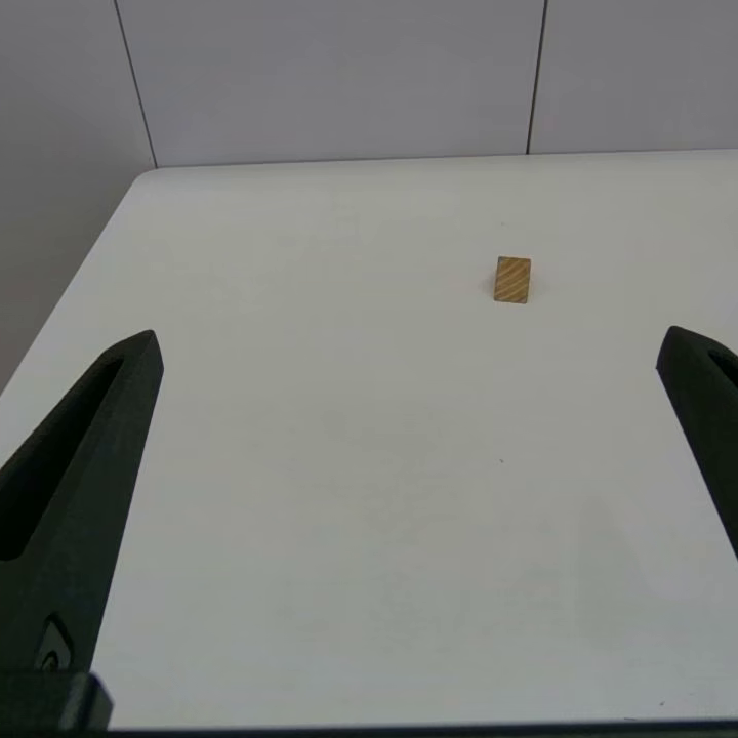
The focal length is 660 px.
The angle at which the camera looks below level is 40°.
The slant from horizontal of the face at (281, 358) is 0°.
